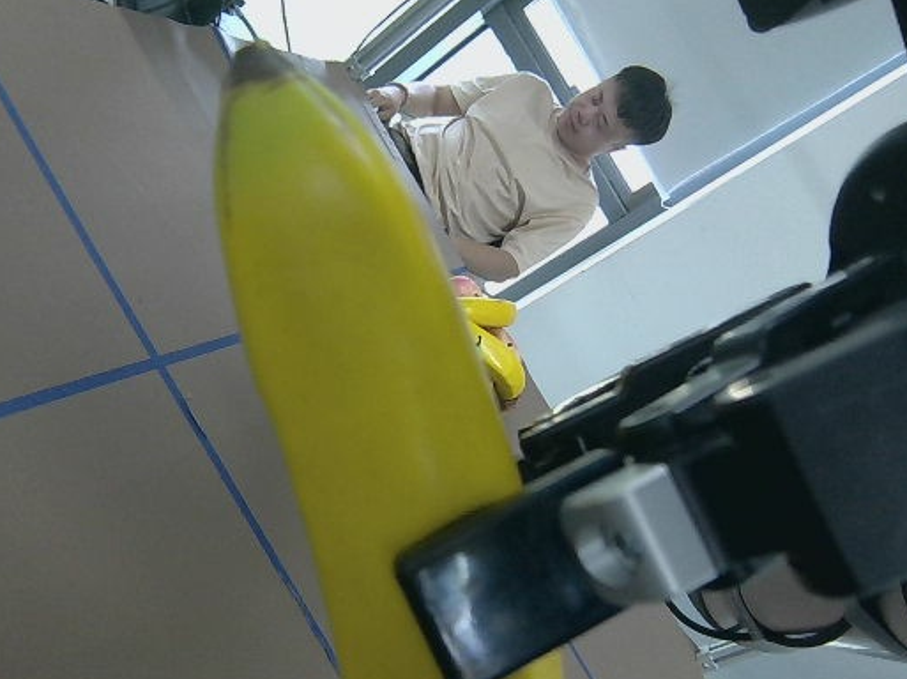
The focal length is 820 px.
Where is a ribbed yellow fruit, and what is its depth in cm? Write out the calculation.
Position in the image: (377, 398)
Opposite edges: (283, 449), (494, 404)
Size in pixels = √((494 - 283)² + (449 - 404)²) = 216 px
True size ≈ 3.8 cm
Distance from the camera = focal length × true size / size in pixels = 820 × 3.8 / 216 = 14.4 cm
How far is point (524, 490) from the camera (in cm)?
13.4
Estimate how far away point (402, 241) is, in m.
0.142
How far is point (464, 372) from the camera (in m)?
0.141
